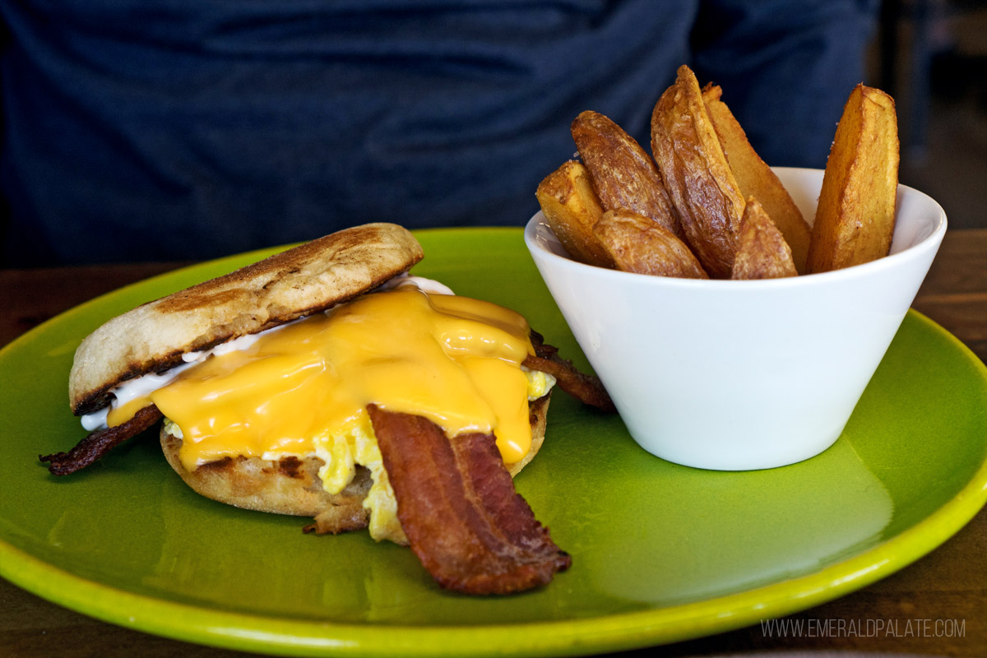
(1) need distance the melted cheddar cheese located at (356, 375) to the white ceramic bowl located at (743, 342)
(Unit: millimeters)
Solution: Roughly 99 millimeters.
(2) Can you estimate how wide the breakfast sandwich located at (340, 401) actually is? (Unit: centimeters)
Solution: Probably around 8.2 centimeters.
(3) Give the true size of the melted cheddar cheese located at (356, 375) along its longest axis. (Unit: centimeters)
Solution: close to 11.6 centimeters
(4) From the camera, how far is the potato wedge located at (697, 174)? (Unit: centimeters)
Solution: Depth: 31.8 centimeters.
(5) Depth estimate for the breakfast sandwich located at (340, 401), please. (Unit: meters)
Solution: Maybe 0.324 meters.
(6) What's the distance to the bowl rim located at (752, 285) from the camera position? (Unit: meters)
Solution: I'd say 0.295 meters.
